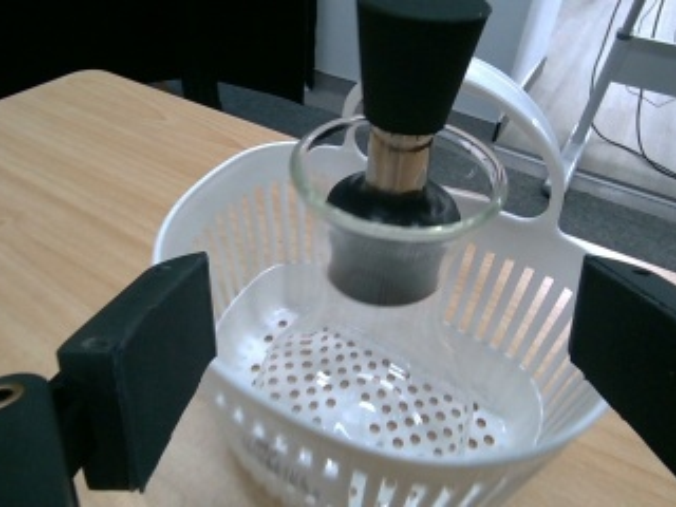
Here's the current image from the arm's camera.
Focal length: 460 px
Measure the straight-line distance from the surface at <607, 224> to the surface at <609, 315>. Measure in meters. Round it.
Around 1.48 meters.
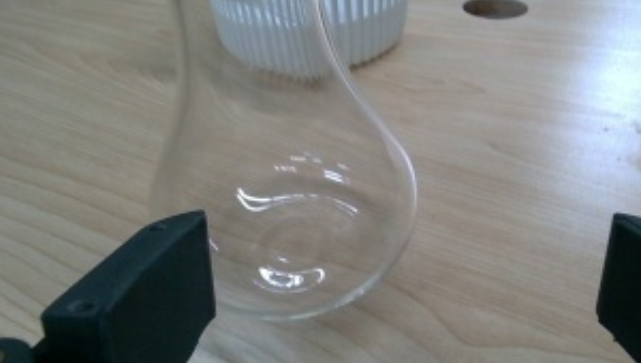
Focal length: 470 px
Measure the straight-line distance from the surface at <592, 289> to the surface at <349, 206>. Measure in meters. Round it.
Around 0.10 meters.
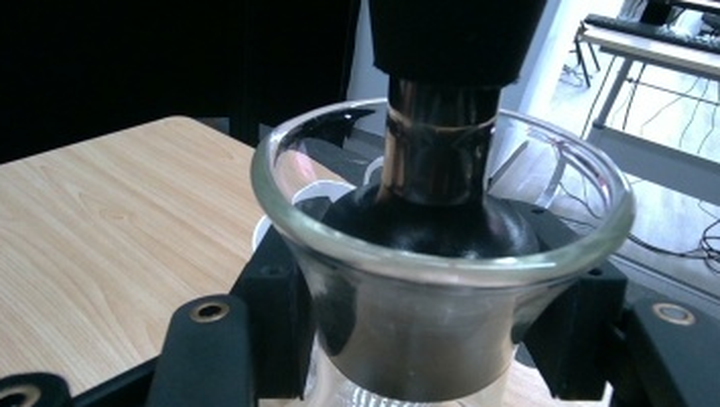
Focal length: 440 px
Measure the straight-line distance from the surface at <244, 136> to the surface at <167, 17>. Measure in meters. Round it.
Around 0.50 meters.
